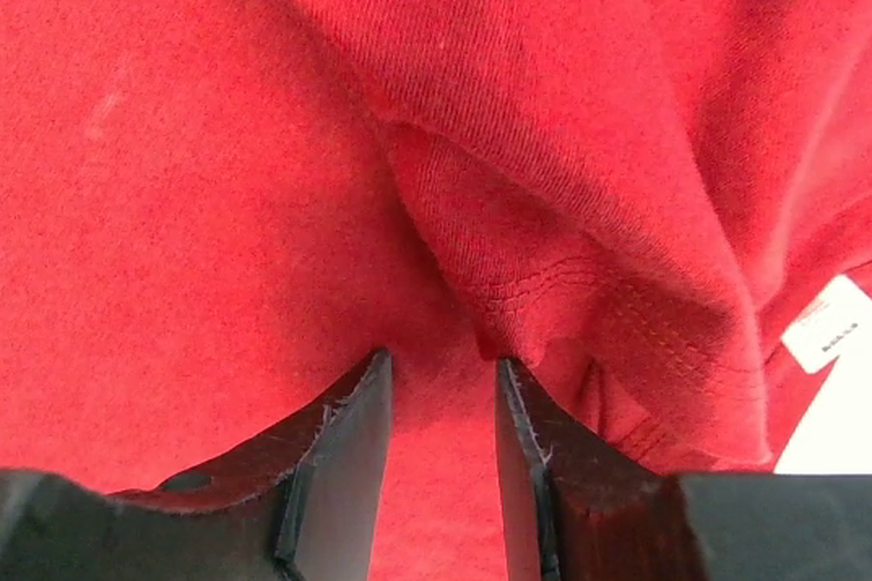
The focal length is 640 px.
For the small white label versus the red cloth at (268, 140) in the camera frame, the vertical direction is down.
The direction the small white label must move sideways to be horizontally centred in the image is left.
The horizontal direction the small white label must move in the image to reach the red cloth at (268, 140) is left.
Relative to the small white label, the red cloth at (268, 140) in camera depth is closer.
